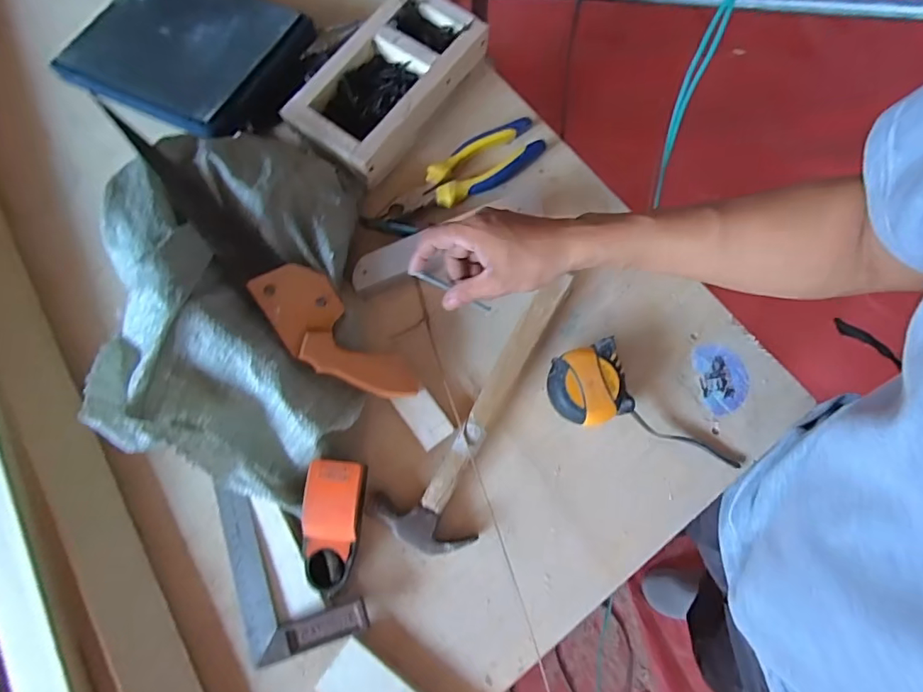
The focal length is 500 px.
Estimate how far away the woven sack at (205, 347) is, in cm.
46.0
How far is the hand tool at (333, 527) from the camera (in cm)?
45.7
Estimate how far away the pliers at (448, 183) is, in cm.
54.6
